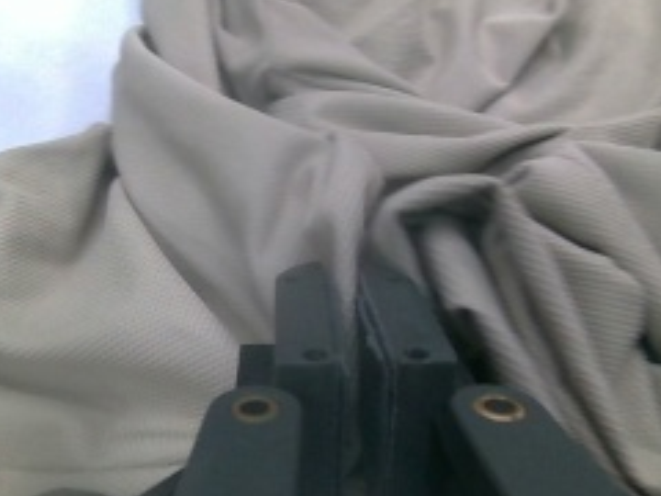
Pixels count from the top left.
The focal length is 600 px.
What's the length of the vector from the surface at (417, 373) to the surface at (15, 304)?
0.083 meters
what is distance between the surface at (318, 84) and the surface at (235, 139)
0.046 meters
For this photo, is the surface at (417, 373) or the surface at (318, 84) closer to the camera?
the surface at (417, 373)
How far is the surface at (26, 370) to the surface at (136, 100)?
0.069 meters
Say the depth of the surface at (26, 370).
0.105 meters
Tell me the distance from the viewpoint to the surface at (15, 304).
0.113 meters
